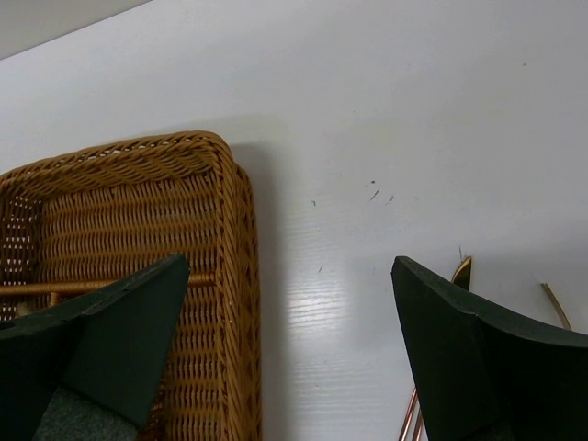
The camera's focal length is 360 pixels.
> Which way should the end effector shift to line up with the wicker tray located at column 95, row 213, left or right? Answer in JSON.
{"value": "left"}
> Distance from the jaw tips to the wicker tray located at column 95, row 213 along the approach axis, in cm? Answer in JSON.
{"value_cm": 17.3}
